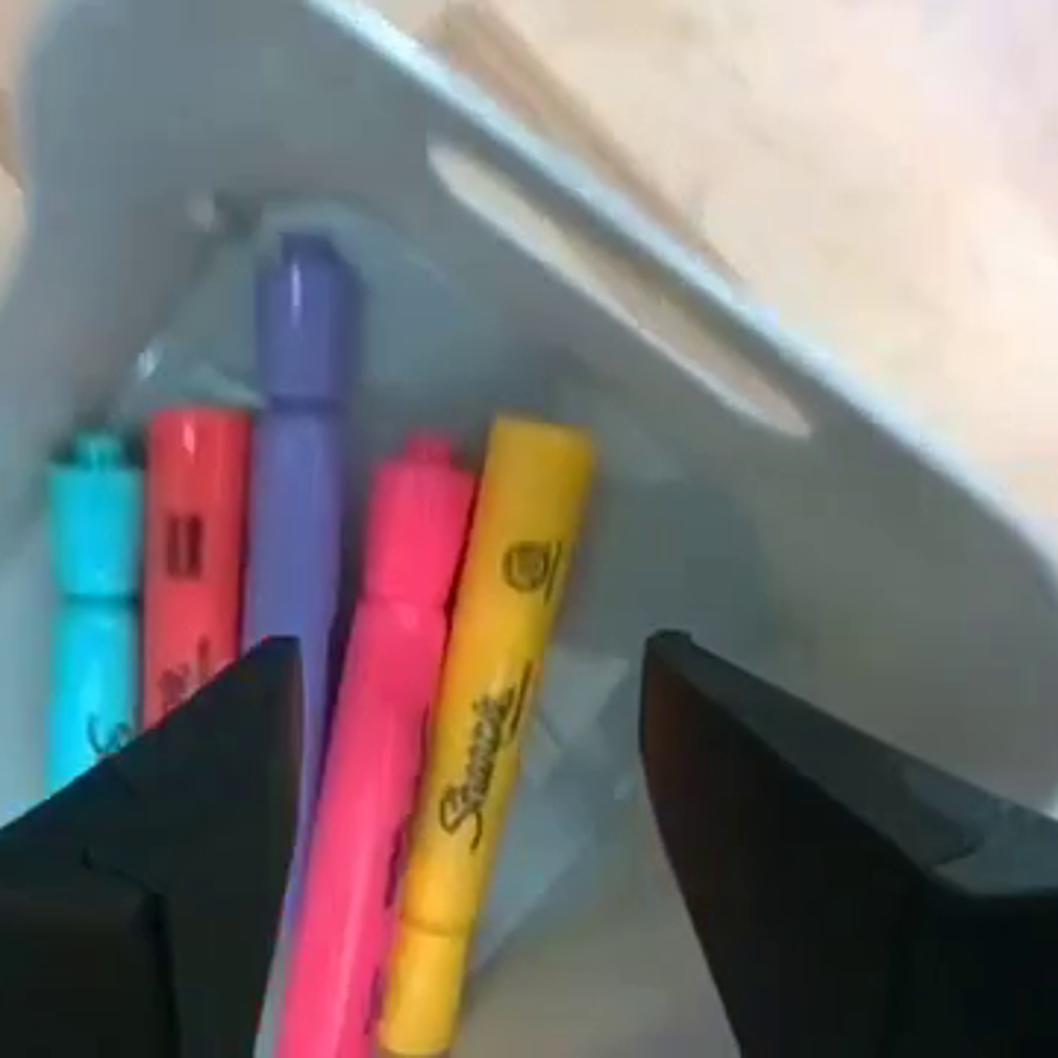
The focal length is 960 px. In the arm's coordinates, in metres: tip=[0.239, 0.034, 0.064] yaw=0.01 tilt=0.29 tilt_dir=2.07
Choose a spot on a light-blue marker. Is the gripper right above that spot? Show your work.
Light-blue marker: pixel (92, 480)
Where the gripper would land: (505, 597)
Error right in the picture ≈ -0.073 m
Error up in the picture ≈ 0.020 m
Picture right, in the arm's axes = (cos(yaw), sin(yaw)) = (cos(0.01), sin(0.01)) = (1.000, 0.010)
Picture up, in the arm's axes = (-sin(yaw), cos(yaw)) = (-0.010, 1.000)
Move = error right · picture right + error up · picture up = -0.073 · (1.000, 0.010) + 0.020 · (-0.010, 1.000) = (-0.073, 0.019) m
New position = tip + move = (0.239, 0.034) + (-0.073, 0.019) = (0.166, 0.053) m
Distance to move = √((-0.073)² + 0.019²) = 0.075 m
Lined up (within 0.02 m)? 0.075 ≥ 0.02, so no
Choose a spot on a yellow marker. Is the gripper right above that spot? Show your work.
Yellow marker: pixel (536, 474)
Where the gripper would land: (505, 597)
Error right in the picture ≈ 0.005 m
Error up in the picture ≈ 0.021 m
Picture right, in the arm's axes = (cos(yaw), sin(yaw)) = (cos(0.01), sin(0.01)) = (1.000, 0.010)
Picture up, in the arm's axes = (-sin(yaw), cos(yaw)) = (-0.010, 1.000)
Move = error right · picture right + error up · picture up = 0.005 · (1.000, 0.010) + 0.021 · (-0.010, 1.000) = (0.005, 0.021) m
New position = tip + move = (0.239, 0.034) + (0.005, 0.021) = (0.244, 0.055) m
Distance to move = √(0.005² + 0.021²) = 0.022 m
Lined up (within 0.02 m)? 0.022 ≥ 0.02, so no
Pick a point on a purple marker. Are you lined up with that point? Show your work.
Purple marker: pixel (307, 283)
Where the gripper would land: (505, 597)
Error right in the picture ≈ -0.034 m
Error up in the picture ≈ 0.053 m
Picture right, in the arm's axes = (cos(yaw), sin(yaw)) = (cos(0.01), sin(0.01)) = (1.000, 0.010)
Picture up, in the arm's axes = (-sin(yaw), cos(yaw)) = (-0.010, 1.000)
Move = error right · picture right + error up · picture up = -0.034 · (1.000, 0.010) + 0.053 · (-0.010, 1.000) = (-0.035, 0.053) m
New position = tip + move = (0.239, 0.034) + (-0.035, 0.053) = (0.204, 0.087) m
Distance to move = √((-0.035)² + 0.053²) = 0.064 m
Lined up (within 0.02 m)? 0.064 ≥ 0.02, so no
